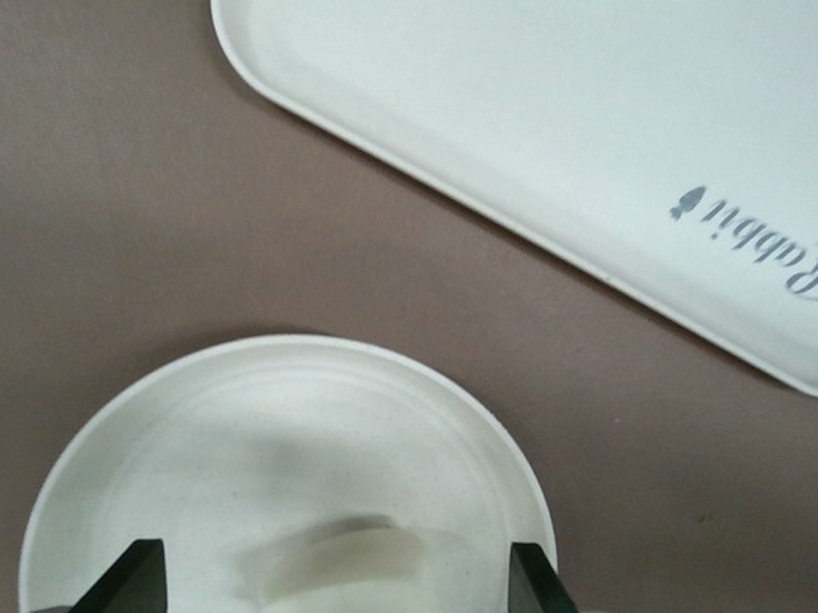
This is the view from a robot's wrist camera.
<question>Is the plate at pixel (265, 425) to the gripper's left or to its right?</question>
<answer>Left.</answer>
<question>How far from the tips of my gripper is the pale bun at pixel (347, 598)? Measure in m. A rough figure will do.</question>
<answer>Roughly 0.08 meters.</answer>
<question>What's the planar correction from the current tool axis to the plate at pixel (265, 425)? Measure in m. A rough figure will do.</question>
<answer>0.03 meters to the left, then 0.03 meters up.</answer>
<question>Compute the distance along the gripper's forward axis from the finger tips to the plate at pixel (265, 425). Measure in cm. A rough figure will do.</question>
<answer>Roughly 6 centimeters.</answer>
